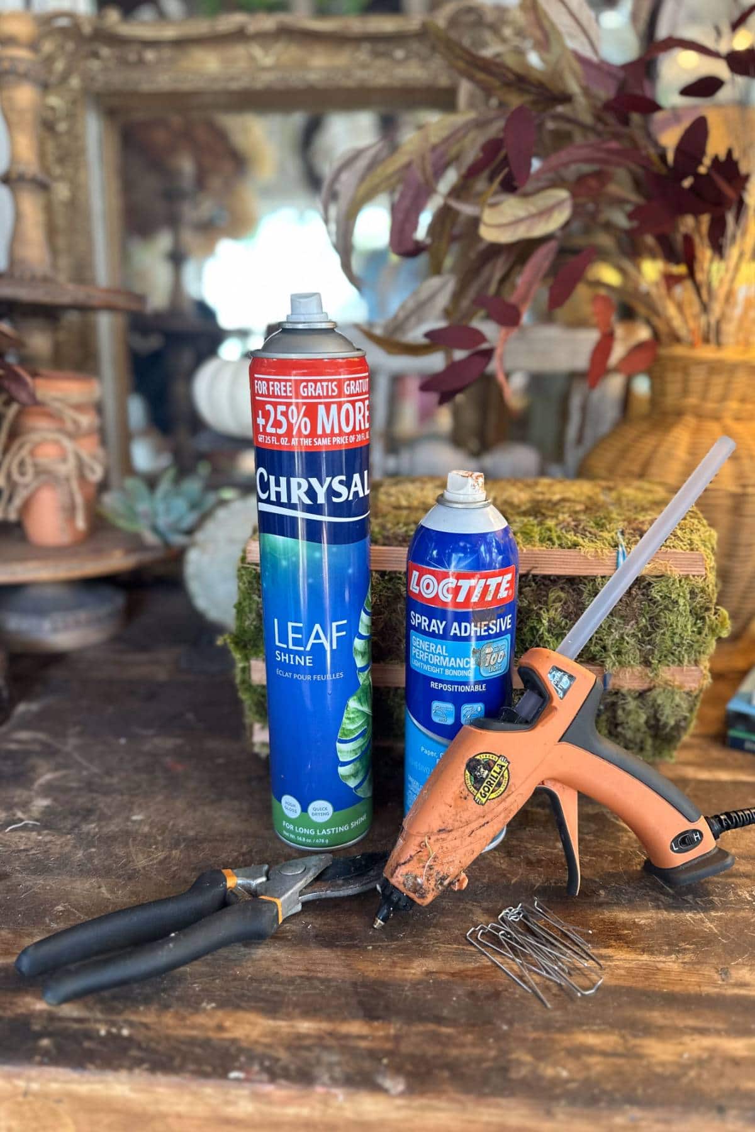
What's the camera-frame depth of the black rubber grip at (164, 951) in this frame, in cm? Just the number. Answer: 44.7
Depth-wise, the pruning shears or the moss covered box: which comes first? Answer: pruning shears
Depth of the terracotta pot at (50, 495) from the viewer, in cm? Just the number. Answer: 81.7
